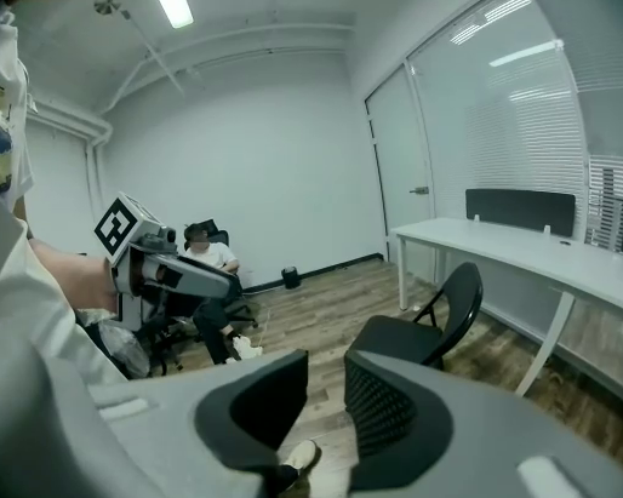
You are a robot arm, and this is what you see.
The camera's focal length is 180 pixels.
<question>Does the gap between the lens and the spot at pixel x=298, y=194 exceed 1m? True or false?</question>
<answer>true</answer>
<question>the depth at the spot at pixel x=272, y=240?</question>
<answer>2.47m</answer>
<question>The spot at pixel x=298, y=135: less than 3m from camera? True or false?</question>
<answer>true</answer>
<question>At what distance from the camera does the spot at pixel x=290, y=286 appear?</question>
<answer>2.48m</answer>
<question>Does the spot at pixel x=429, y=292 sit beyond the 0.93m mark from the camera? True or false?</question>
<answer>true</answer>
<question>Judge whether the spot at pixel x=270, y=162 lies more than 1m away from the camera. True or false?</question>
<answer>true</answer>
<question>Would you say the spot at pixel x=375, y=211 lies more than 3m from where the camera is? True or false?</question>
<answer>false</answer>
